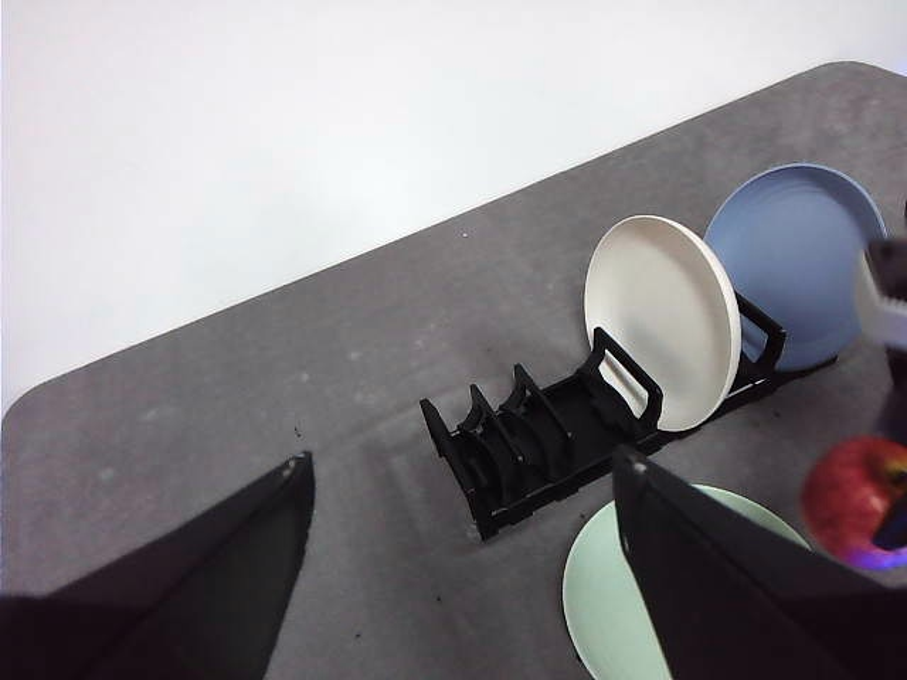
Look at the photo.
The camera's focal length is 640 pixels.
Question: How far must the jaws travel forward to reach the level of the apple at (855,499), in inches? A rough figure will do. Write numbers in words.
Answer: seven inches

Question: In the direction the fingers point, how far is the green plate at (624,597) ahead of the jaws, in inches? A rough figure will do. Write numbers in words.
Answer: twelve inches

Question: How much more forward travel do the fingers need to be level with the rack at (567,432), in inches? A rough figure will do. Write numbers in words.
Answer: fifteen inches

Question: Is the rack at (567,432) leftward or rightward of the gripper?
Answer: right

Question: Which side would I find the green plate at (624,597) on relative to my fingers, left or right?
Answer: right

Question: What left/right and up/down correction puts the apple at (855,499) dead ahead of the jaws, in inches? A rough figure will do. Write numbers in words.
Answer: right by eight inches, down by five inches

